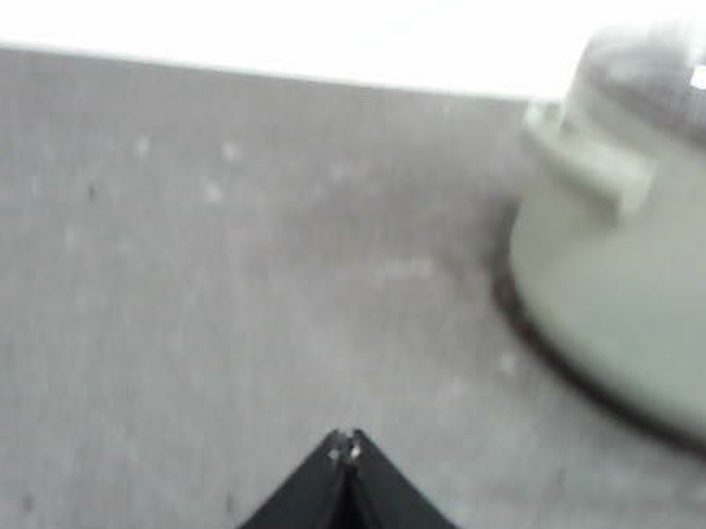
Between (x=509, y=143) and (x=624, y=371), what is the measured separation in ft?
1.214

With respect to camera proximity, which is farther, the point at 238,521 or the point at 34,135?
the point at 34,135

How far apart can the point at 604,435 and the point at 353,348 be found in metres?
0.128

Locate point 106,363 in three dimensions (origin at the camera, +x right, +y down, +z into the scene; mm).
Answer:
(-113, 45, 333)

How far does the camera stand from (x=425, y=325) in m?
0.402

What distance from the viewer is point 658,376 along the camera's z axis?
0.330 meters

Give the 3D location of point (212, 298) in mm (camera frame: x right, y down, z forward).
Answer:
(-75, 18, 390)

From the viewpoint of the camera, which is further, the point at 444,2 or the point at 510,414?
the point at 444,2

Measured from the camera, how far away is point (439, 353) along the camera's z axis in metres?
0.383

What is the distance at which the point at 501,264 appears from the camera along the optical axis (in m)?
0.477

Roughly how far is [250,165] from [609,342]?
301 mm

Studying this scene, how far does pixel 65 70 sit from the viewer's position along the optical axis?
64.7 centimetres

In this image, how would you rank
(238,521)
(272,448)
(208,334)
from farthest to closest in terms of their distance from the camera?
(208,334), (272,448), (238,521)

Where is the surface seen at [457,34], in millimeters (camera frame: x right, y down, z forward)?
(106, -232, 763)

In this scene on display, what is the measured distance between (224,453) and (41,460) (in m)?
0.069

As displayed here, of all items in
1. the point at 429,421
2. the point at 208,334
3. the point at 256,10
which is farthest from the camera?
the point at 256,10

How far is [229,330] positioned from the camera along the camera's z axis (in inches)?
14.51

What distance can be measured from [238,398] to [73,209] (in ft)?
0.623

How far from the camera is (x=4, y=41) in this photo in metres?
0.675

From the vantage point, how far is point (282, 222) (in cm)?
47.8

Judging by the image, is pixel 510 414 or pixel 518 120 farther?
pixel 518 120

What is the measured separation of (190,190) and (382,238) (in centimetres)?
13.3

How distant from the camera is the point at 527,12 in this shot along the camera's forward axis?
76.5 cm
